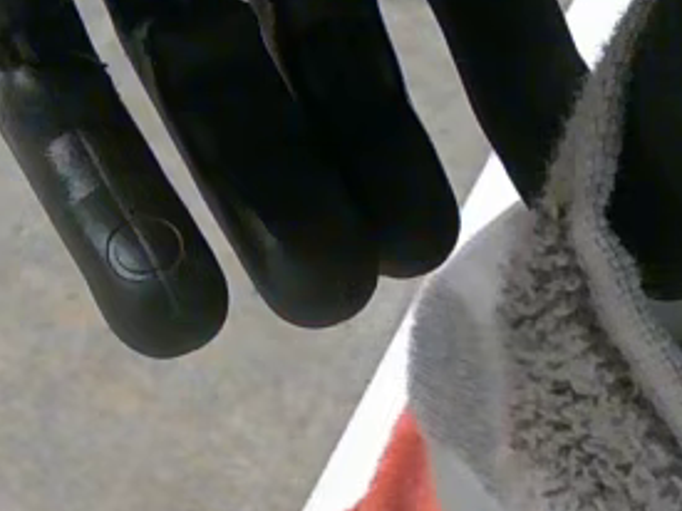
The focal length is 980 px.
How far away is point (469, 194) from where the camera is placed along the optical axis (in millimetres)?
699

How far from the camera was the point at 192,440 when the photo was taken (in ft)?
2.18

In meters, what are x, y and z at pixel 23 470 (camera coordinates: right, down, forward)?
(-0.207, 0.141, 0.645)

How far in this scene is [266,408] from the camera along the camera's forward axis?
0.67 m

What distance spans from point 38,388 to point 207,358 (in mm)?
109

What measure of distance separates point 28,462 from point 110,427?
56 millimetres

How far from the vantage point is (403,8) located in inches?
27.11

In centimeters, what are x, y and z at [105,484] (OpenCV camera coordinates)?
(-15.7, 15.4, 65.4)

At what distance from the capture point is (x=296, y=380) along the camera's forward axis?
2.224 feet

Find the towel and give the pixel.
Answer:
[665,492]

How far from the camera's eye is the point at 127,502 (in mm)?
657

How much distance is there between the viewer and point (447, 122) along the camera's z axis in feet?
2.28

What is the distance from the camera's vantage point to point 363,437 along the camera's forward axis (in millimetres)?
636
